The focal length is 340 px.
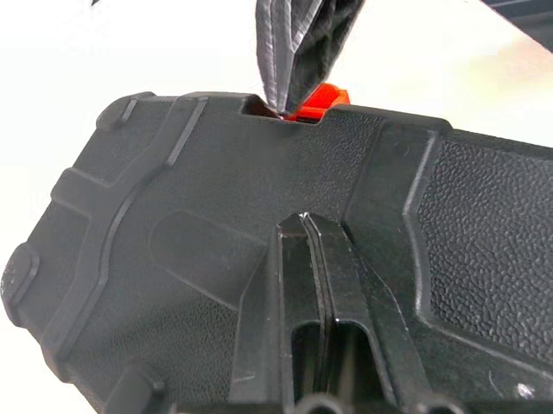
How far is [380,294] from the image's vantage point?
0.069 metres

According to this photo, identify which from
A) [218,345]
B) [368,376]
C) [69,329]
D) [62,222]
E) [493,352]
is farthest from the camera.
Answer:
[62,222]

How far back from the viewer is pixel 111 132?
0.566ft

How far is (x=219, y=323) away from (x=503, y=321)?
7.3 cm

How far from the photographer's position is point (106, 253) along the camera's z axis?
0.457 ft

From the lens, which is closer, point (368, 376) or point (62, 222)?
point (368, 376)

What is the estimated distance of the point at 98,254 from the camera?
0.142 meters

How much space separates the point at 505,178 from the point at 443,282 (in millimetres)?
32

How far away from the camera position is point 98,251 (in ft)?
0.468

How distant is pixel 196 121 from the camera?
5.67 inches

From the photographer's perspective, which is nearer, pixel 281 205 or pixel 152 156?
pixel 281 205

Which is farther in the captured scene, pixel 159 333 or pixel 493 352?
pixel 159 333

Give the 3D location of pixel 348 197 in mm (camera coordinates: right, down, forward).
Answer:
(21, -3, 100)

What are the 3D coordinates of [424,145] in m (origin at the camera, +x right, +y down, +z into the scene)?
(0.042, -0.018, 0.097)

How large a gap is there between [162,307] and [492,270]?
9.7 centimetres

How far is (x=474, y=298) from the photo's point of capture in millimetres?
82

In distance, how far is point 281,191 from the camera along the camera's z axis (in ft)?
0.360

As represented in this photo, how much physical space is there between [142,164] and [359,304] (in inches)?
4.73

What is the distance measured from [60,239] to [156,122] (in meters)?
0.074

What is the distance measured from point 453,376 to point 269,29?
10.1cm

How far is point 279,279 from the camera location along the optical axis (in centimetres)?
6.5

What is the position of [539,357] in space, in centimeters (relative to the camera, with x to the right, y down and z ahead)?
(5.7, 3.3, 7.3)

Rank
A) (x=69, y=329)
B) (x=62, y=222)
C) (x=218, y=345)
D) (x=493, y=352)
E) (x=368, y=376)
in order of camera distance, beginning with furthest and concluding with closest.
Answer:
(x=62, y=222)
(x=69, y=329)
(x=218, y=345)
(x=493, y=352)
(x=368, y=376)
